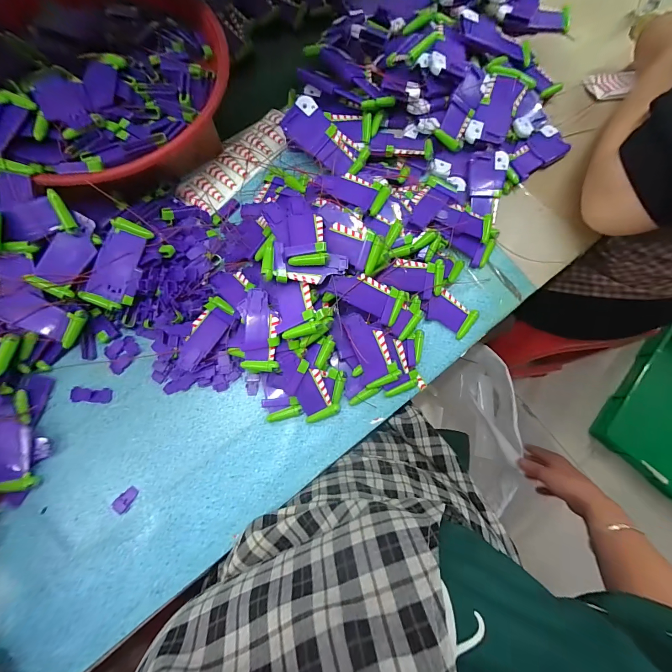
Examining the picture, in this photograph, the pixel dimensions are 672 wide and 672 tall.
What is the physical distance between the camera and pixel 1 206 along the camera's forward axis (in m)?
0.311

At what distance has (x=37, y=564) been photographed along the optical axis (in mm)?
320

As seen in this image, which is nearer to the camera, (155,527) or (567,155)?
(155,527)

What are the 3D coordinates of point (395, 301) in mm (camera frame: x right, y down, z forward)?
(70, -40, 357)

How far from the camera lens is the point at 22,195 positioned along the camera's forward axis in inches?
12.11

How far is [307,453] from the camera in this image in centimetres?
35.9

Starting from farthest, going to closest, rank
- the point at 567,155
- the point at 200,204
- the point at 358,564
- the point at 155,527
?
1. the point at 567,155
2. the point at 200,204
3. the point at 155,527
4. the point at 358,564

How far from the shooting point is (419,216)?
1.239ft

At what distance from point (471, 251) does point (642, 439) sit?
125.6 cm

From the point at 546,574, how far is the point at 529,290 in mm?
1071

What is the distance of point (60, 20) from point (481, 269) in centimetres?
62.6

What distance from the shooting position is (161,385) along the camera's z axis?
0.363m

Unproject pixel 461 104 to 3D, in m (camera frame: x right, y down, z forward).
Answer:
(0.177, -0.326, 0.431)

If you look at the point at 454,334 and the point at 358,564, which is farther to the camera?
the point at 454,334

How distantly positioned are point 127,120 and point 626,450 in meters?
1.633

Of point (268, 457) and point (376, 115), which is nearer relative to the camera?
point (268, 457)

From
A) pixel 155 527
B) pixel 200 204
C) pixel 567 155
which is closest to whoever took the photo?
pixel 155 527

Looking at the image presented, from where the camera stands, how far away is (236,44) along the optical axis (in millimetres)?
478

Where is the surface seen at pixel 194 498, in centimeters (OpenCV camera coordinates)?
(-15.8, 18.2, 34.2)

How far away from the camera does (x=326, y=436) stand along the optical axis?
14.36 inches

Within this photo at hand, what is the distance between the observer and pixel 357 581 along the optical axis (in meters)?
0.195

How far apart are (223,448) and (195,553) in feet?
0.362
